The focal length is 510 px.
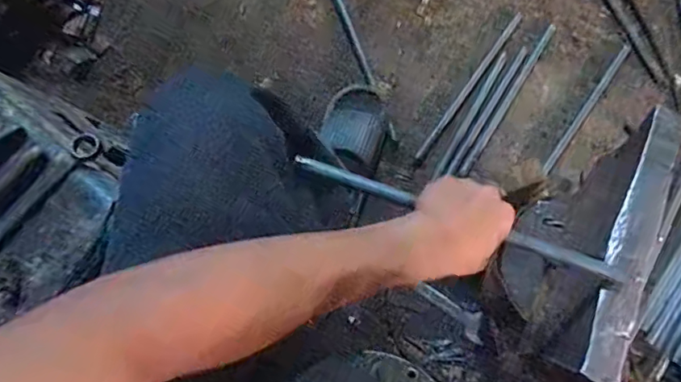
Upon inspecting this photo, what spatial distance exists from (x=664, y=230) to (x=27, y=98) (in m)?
0.91

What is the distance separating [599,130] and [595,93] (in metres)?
0.07

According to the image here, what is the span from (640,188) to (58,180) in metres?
0.59

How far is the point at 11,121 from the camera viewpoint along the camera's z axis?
0.53 metres

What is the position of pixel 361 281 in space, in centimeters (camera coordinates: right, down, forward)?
(1.7, 6.7, 38.0)

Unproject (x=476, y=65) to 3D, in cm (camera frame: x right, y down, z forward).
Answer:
(24.9, -22.8, 89.0)

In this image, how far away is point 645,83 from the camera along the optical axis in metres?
0.87

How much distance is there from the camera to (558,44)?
2.907 feet

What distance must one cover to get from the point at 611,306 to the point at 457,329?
0.38 meters

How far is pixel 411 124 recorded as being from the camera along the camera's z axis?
0.87m

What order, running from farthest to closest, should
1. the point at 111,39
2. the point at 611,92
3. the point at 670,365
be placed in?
the point at 111,39 > the point at 611,92 > the point at 670,365

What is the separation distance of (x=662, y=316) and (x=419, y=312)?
1.306 feet

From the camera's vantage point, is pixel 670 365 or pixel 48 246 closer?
pixel 48 246

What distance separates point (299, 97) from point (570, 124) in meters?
0.48

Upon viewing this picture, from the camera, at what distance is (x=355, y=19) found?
36.49 inches

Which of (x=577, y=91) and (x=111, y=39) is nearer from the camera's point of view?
(x=577, y=91)

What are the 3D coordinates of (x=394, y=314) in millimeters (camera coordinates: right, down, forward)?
(93, 203, 844)

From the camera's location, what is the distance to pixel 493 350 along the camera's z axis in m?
0.82

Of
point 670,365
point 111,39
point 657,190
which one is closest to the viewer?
point 657,190

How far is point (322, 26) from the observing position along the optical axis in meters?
0.93

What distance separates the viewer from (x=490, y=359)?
816mm

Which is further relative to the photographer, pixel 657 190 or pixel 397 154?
pixel 397 154

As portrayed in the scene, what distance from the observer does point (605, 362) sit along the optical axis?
0.47 meters
